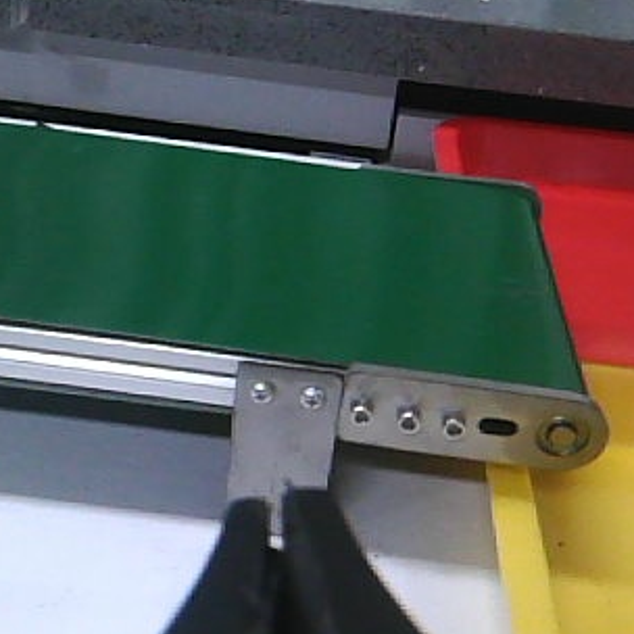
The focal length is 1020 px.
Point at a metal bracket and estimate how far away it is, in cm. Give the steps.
Position in the image: (284, 418)
Endpoints: (232, 443), (332, 455)
Apparent span = √((332 − 232)² + (455 − 443)²) = 101 px
Real span ≈ 3.2 cm
Distance = focal length × real span / apparent span = 1020 × 3.2 / 101 = 32.3 cm
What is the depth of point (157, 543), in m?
0.342
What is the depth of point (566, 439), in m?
0.316
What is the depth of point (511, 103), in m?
0.612
